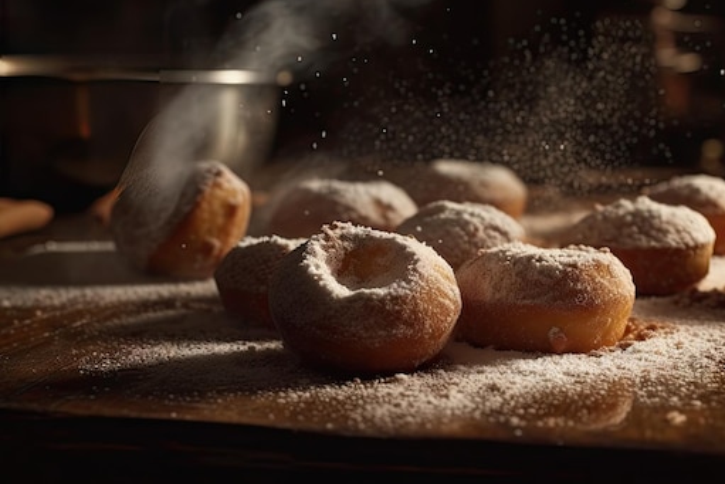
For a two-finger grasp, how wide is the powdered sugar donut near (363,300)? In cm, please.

About 7.4 centimeters

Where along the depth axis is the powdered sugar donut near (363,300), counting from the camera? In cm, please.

About 67.1 centimeters

